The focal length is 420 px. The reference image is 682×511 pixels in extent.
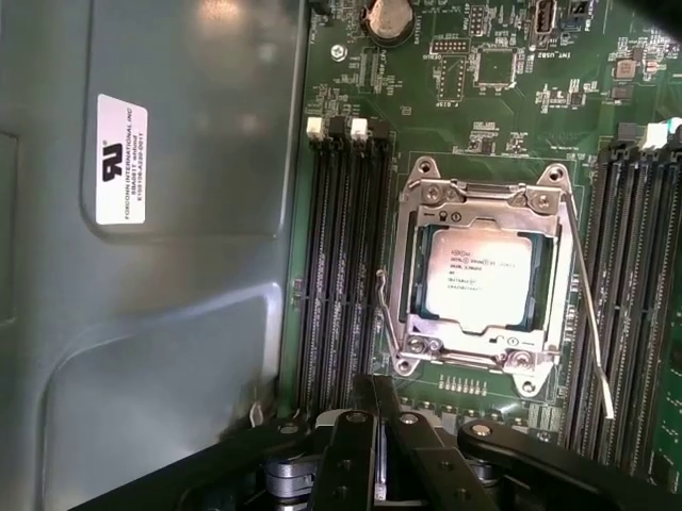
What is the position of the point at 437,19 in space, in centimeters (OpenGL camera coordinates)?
(4.3, 10.9, -18.9)

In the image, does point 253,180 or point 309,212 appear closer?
point 253,180

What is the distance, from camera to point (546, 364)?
0.603 feet

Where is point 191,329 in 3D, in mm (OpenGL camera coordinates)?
(-52, -24, -146)

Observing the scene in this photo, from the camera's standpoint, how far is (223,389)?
0.175 m

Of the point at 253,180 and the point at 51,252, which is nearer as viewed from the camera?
the point at 51,252

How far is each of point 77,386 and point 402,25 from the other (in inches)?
7.31

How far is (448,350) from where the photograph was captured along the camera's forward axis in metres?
0.191

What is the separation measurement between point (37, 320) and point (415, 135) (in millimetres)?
161

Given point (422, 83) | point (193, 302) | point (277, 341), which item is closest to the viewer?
point (193, 302)

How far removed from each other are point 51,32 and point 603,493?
5.49 inches

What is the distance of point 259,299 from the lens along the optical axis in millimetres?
198

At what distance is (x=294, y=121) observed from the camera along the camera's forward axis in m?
0.203

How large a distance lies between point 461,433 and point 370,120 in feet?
0.473

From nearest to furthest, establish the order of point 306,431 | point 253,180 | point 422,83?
point 306,431 → point 253,180 → point 422,83

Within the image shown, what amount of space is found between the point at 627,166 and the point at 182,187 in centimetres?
17.1

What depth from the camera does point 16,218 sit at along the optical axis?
0.079 metres

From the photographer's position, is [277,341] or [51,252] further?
[277,341]

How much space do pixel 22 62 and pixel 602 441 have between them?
23.0 cm

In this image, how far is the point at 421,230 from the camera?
19.0 cm

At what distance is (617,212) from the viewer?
17.4cm

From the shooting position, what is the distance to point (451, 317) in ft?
0.613

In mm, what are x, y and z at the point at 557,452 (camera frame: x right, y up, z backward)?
(48, -43, -94)
